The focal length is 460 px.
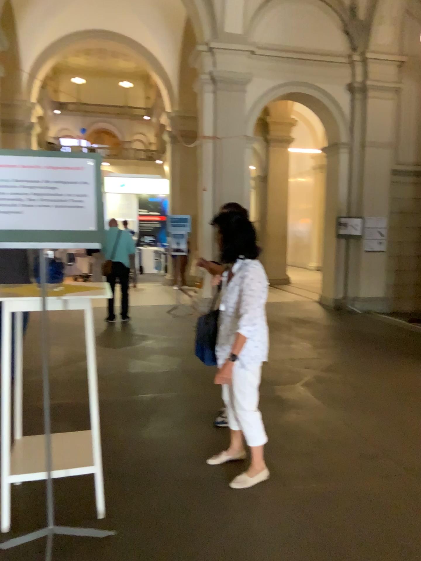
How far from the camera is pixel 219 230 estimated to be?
103 inches

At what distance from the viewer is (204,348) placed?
2875 mm

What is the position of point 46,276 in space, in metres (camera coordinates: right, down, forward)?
(-0.86, -0.01, 2.41)

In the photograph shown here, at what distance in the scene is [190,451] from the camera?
3.11 m

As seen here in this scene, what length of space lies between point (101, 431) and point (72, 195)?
2106 mm

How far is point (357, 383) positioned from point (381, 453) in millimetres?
1454

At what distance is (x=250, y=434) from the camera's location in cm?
282

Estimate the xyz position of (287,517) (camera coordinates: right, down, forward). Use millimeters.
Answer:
(397, 1247, 2430)

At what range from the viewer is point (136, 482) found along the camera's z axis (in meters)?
2.74

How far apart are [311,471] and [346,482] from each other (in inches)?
8.6

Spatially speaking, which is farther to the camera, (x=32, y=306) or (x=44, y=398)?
(x=32, y=306)

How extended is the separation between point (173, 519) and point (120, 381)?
2393 millimetres

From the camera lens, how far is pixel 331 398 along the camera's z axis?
414cm

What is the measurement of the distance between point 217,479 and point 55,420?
1.48 metres

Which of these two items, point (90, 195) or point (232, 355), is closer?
point (90, 195)

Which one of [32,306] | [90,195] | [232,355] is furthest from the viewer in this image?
[232,355]

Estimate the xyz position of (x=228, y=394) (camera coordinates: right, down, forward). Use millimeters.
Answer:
(103, 718, 2885)

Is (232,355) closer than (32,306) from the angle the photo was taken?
No

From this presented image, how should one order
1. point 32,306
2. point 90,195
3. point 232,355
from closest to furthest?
1. point 90,195
2. point 32,306
3. point 232,355

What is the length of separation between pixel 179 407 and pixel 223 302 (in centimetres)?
158

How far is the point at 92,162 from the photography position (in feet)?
6.40

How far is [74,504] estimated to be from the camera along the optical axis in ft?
8.23

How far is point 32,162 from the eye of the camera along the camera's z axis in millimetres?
1910
